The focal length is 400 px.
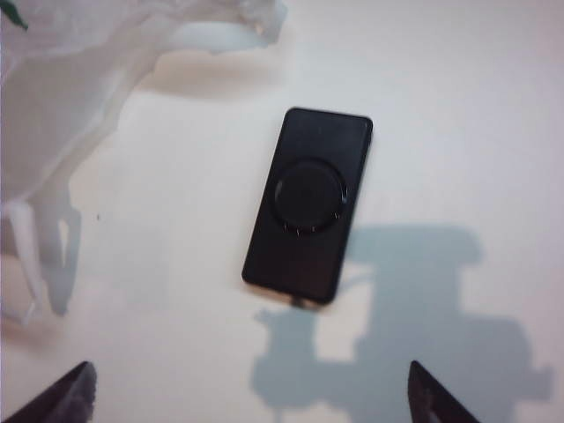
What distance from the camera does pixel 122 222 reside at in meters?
0.345

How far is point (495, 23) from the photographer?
12.43 inches

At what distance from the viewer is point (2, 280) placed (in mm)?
356

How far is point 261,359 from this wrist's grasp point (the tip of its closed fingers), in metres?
0.209

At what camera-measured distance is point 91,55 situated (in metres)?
0.358

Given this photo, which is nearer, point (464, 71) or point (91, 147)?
point (464, 71)

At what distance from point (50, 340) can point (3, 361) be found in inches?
1.90

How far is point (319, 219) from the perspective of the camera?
0.942 feet

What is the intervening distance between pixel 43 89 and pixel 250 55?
184mm

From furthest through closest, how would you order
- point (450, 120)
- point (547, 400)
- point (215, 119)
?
1. point (215, 119)
2. point (450, 120)
3. point (547, 400)

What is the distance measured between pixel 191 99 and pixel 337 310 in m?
0.222

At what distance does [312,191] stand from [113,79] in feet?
0.754

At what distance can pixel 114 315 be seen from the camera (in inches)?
12.79

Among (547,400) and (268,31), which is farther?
(268,31)

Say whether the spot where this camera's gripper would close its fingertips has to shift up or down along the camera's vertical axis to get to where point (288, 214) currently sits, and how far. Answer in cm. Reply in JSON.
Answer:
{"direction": "up", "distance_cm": 3.4}

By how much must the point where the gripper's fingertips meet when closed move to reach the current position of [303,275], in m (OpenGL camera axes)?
(0.021, -0.009, -0.186)

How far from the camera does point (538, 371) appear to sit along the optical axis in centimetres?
25.3

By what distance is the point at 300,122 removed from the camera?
1.025ft

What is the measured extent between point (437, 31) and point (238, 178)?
0.200m

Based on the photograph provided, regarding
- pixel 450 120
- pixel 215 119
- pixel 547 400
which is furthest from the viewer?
pixel 215 119

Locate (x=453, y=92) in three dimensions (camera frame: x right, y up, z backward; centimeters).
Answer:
(12.8, 9.1, -31.0)

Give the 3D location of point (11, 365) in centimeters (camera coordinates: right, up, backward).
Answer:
(-23.0, -12.9, -33.4)

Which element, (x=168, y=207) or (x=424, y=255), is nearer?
(x=424, y=255)

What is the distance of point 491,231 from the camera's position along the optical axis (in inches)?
10.99

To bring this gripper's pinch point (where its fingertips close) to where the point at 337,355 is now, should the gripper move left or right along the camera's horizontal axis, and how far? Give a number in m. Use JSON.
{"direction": "right", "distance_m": 0.044}

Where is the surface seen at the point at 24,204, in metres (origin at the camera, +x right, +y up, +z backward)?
(-0.240, 0.006, -0.367)

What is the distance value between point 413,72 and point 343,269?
166mm
